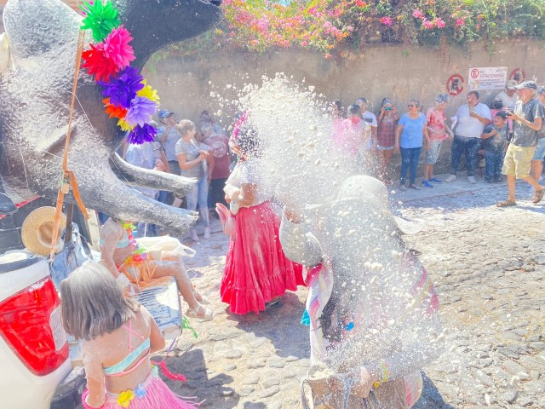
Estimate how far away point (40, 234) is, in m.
2.533
